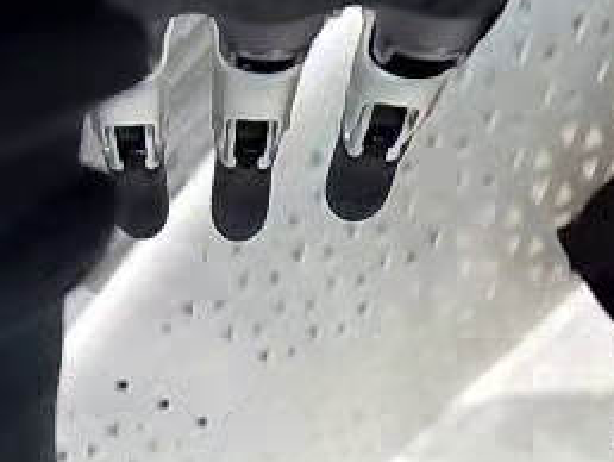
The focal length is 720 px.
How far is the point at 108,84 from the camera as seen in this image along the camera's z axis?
0.061 meters

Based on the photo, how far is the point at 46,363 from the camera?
0.064m

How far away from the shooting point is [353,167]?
0.176 meters

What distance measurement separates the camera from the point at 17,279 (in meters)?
0.057

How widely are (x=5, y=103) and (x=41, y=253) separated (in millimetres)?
13

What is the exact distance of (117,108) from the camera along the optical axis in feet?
0.473

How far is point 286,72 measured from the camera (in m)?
0.156

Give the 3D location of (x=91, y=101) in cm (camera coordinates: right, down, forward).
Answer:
(-1.8, -1.1, 6.0)

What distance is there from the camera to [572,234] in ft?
0.982

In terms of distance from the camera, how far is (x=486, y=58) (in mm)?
241

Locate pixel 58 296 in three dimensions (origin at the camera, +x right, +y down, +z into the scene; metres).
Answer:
(-0.022, 0.006, 0.062)

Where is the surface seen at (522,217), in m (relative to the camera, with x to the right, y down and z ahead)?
(0.079, -0.004, 0.288)

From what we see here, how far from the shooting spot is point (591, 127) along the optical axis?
0.279 meters
